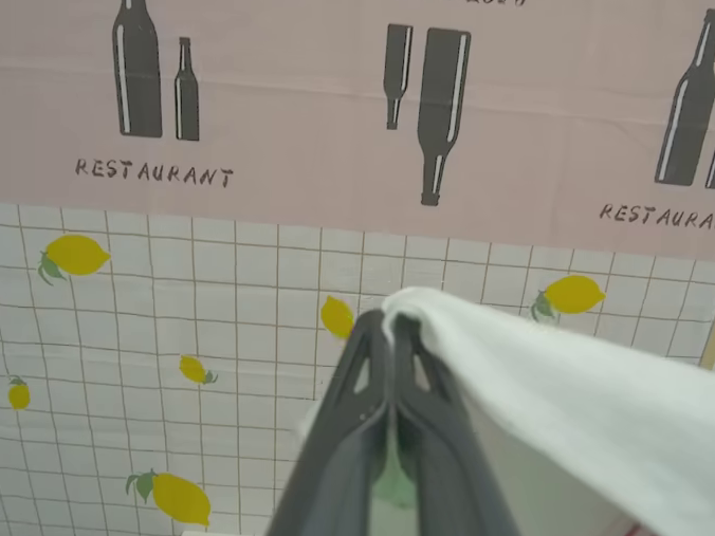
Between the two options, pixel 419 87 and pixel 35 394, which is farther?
pixel 35 394

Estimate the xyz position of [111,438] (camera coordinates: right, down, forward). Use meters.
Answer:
(-0.335, 0.232, 0.697)

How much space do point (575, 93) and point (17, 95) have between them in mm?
599

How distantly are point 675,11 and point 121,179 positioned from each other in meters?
0.622

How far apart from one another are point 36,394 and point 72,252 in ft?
0.712

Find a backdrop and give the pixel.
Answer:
(226,86)

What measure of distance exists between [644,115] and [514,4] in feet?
0.621

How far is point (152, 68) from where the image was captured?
54.9 centimetres

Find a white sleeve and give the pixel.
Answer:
(597, 403)

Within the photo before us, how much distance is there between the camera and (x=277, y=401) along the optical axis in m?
0.674

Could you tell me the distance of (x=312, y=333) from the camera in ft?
2.110

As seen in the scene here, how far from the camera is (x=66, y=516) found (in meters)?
0.747

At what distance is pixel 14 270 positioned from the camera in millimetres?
621

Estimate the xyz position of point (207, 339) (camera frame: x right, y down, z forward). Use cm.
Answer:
(-18.7, 8.9, 64.7)

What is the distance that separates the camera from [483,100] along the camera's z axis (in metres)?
0.558

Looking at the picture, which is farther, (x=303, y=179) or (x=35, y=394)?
(x=35, y=394)

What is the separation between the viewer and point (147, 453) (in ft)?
2.310

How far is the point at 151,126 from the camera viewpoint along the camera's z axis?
1.861 feet

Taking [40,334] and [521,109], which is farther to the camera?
[40,334]
